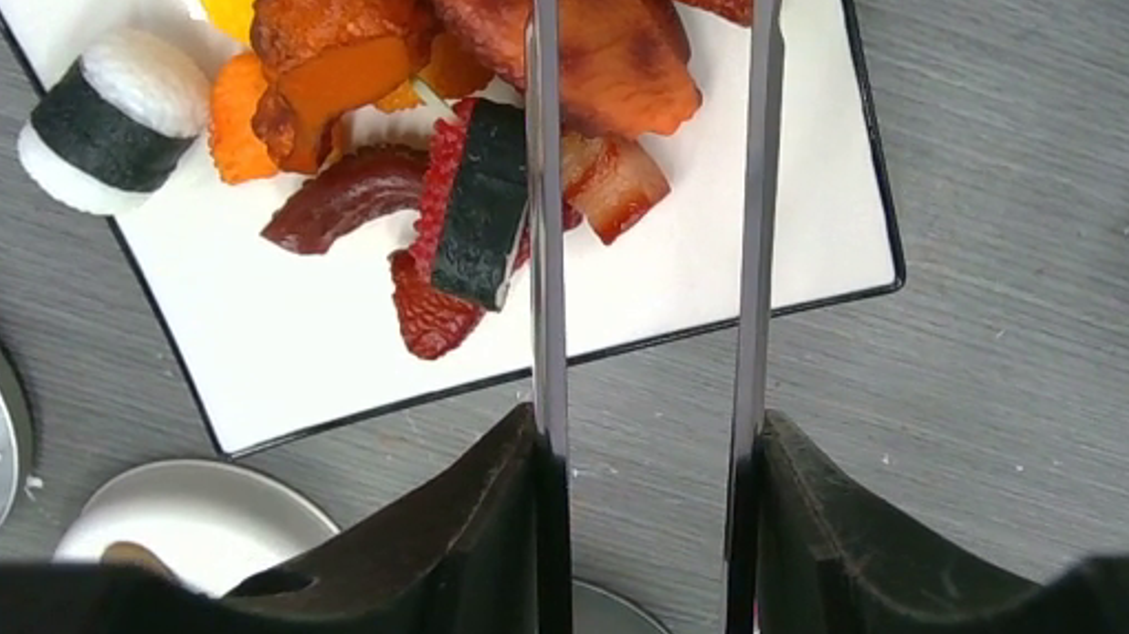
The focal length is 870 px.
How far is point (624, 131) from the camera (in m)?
0.218
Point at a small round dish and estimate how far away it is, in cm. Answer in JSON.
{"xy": [219, 522], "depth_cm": 28.5}
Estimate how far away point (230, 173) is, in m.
0.232
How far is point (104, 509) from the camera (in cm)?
28.8
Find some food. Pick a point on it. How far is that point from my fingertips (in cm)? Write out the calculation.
Where the fingertips would meet: at (649, 425), depth ≈ 14.9 cm
Food: at (107, 135), depth ≈ 21.1 cm
Ahead = object depth - fingertip depth = 21.1 - 14.9 = 6.2 cm
Right of the fingertips ≈ -13.4 cm
Down from the fingertips ≈ -6.3 cm
Total distance = √(ahead² + right² + down²) = √(6.2² + (-13.4)² + (-6.3)²) = 16.1 cm
